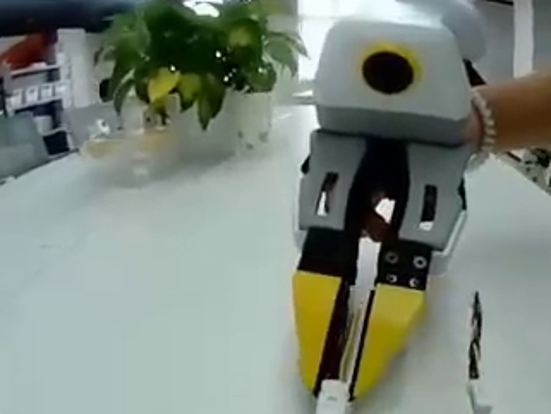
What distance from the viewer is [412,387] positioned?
0.145 m

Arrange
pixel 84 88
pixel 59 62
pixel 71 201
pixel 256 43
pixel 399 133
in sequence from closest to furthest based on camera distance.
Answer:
pixel 399 133 < pixel 71 201 < pixel 256 43 < pixel 59 62 < pixel 84 88

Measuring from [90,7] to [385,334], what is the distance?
6452 millimetres

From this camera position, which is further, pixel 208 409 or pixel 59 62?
pixel 59 62

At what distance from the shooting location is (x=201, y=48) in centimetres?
53.0

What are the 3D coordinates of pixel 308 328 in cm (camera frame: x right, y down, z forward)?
(1.2, 4.8, 13.7)

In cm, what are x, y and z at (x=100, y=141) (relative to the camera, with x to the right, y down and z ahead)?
(-28.9, -11.5, 54.3)

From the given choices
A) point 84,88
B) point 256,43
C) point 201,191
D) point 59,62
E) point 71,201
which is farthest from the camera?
point 84,88

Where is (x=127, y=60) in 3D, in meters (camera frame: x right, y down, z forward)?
(-0.251, -0.249, 0.539)

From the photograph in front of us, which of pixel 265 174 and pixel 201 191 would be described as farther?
pixel 265 174

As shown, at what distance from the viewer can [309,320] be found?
13.9 cm

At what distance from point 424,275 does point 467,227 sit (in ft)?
0.697

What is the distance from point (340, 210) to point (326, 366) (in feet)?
0.226

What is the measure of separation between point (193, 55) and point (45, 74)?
19.379 ft

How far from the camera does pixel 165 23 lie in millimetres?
507

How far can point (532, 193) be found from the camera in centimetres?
41.5

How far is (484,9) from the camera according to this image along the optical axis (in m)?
4.188

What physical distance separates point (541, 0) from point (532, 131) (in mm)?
5205

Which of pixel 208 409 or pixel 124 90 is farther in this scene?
pixel 124 90

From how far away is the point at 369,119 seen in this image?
16.7 centimetres

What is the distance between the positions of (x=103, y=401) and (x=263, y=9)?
1.916 ft

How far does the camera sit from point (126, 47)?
0.530m

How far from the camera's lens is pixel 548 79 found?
212 mm
